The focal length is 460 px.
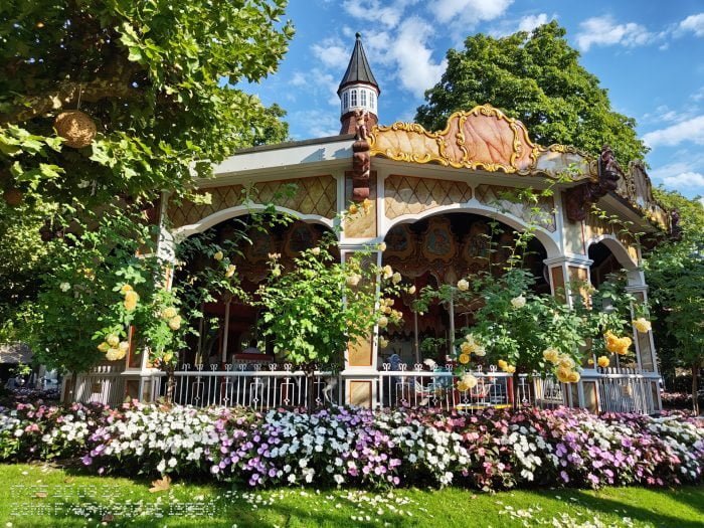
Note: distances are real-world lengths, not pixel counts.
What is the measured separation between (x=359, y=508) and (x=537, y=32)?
812 inches

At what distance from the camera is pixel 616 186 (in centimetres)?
815

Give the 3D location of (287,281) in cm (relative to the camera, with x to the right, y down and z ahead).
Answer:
(-79, 21, 554)

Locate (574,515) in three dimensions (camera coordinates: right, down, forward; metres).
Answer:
(1.99, 2.25, 4.09)

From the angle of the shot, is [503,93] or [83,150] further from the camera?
[503,93]

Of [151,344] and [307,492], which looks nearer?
[307,492]

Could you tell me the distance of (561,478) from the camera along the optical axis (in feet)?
16.1

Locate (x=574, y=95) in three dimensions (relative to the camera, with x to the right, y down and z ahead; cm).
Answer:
(870, -660, 1786)

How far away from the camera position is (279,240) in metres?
10.6

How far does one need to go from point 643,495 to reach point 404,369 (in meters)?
3.91

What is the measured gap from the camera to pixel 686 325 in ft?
27.8

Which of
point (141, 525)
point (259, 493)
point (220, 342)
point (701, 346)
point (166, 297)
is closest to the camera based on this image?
point (141, 525)

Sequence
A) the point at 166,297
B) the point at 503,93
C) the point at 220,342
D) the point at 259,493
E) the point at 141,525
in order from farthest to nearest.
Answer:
the point at 503,93, the point at 220,342, the point at 166,297, the point at 259,493, the point at 141,525

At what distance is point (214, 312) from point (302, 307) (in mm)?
7826

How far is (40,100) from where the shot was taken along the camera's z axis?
3.51 metres

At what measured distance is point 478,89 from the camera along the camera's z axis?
58.5 ft

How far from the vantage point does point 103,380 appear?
26.2ft

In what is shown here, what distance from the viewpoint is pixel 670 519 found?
4.24m

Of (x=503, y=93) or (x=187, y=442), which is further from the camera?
(x=503, y=93)

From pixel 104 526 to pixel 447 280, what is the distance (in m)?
8.72

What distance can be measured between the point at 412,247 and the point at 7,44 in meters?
8.28

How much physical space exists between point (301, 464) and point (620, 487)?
3579mm

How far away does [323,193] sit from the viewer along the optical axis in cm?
793
